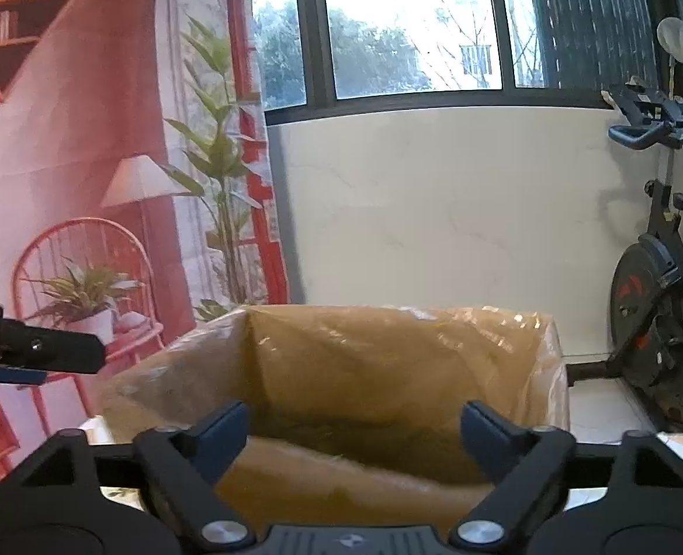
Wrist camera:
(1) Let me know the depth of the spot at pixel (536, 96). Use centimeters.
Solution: Looks like 145.1 cm.
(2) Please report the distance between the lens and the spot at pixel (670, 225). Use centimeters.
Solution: The spot at pixel (670, 225) sits about 97.9 cm away.
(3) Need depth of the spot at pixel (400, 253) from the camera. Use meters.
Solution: Somewhere near 1.638 m.
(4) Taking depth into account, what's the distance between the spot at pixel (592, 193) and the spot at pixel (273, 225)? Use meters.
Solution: Looks like 1.173 m.
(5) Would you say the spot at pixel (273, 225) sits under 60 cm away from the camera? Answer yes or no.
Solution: No
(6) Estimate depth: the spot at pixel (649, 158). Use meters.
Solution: Somewhere near 1.303 m.
